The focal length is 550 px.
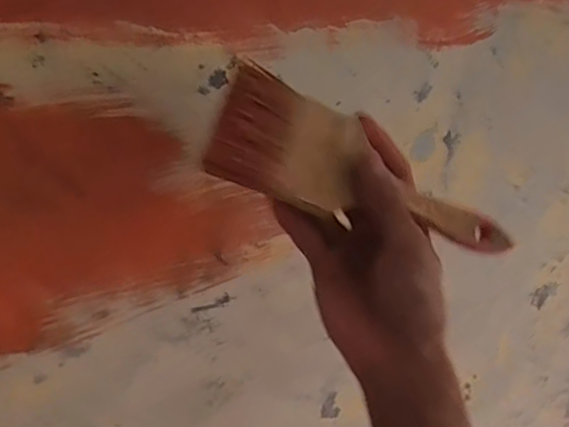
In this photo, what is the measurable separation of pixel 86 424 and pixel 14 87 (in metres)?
0.25

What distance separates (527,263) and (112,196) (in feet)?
1.57

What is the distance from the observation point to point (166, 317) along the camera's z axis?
1.338 feet

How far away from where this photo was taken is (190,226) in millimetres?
390

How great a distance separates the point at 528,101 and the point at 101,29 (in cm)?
41.2

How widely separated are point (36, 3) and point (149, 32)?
0.06 metres

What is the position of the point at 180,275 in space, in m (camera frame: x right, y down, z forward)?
(-0.077, 0.046, 0.403)

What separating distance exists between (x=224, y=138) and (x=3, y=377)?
225 millimetres

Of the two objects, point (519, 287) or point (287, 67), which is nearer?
point (287, 67)

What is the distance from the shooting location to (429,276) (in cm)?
30.0

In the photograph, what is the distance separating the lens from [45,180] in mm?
336

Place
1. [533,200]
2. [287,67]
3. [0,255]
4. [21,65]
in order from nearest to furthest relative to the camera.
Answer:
1. [21,65]
2. [0,255]
3. [287,67]
4. [533,200]

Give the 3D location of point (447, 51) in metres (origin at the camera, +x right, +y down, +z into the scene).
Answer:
(0.135, -0.134, 0.452)

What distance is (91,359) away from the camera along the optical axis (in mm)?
390

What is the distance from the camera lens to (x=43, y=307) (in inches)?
14.32

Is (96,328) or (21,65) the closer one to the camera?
(21,65)

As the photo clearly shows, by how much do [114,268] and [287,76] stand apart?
0.18 meters

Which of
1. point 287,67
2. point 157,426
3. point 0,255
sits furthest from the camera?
point 157,426

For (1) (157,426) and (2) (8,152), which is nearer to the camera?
(2) (8,152)

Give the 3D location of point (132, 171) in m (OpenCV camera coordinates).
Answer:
(-0.100, -0.027, 0.360)

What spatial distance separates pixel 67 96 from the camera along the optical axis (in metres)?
0.32

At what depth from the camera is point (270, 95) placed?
301mm

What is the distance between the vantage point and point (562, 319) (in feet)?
2.34
